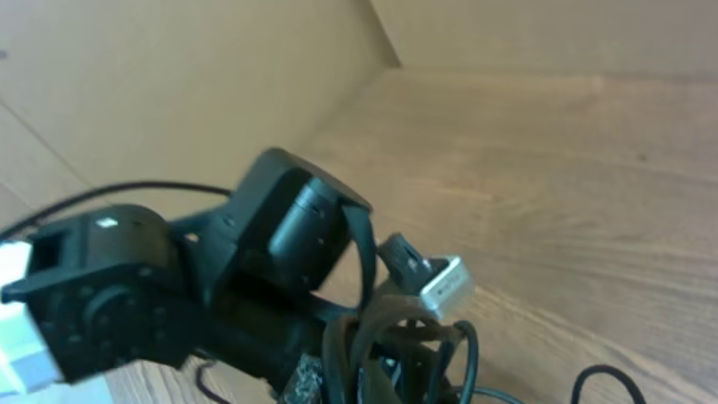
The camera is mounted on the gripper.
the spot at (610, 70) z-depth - 68.5 centimeters
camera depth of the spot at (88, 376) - 22.2 centimeters
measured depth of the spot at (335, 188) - 25.3 centimeters
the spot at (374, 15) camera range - 105.1 centimeters
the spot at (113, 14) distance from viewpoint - 74.8 centimeters
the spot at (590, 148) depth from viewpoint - 61.2 centimeters
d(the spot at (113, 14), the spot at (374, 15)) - 52.8 centimeters
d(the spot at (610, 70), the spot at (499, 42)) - 18.0 centimeters
